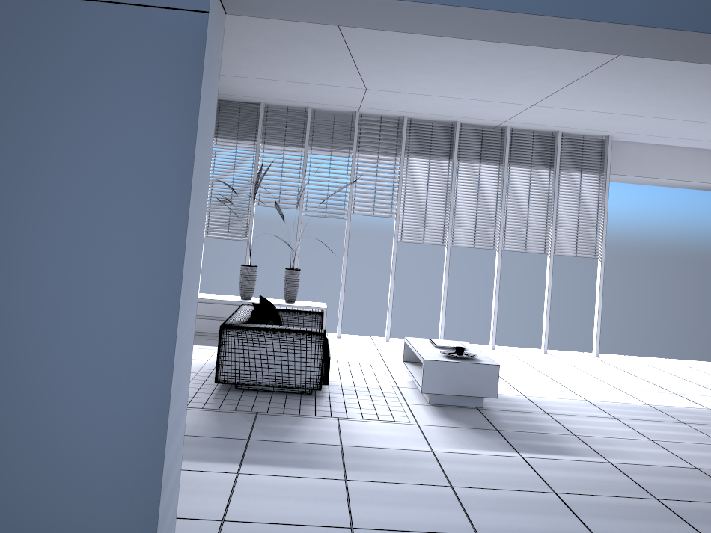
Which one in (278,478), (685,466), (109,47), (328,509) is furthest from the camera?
(685,466)

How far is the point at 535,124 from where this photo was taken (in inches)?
341

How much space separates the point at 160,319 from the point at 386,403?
332 centimetres

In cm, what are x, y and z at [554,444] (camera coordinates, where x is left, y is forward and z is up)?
(-143, 489, -127)

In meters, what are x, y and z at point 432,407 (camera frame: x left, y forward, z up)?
(-0.64, 5.67, -1.17)

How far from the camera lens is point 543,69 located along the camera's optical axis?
594cm

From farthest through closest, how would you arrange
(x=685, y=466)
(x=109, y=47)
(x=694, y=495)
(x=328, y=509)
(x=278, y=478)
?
1. (x=685, y=466)
2. (x=694, y=495)
3. (x=278, y=478)
4. (x=328, y=509)
5. (x=109, y=47)

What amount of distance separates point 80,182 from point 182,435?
1.06 m

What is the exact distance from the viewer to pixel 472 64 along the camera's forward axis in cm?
599

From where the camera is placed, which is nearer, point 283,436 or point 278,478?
point 278,478

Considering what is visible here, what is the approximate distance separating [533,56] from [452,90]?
1585 millimetres

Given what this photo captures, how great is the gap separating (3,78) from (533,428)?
14.3 feet

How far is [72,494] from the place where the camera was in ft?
8.67

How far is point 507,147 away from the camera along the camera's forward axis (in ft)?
29.3

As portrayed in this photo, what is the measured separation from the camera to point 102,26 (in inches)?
100

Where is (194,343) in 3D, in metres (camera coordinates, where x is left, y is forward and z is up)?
(1.82, 7.64, -0.87)

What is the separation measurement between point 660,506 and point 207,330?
5.61 m

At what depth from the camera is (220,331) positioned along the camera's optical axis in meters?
5.52

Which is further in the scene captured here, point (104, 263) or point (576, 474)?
point (576, 474)

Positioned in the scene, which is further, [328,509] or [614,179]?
[614,179]

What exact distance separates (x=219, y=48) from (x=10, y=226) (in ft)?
3.50

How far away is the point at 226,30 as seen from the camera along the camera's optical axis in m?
5.55

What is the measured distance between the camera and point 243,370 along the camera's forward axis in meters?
5.55
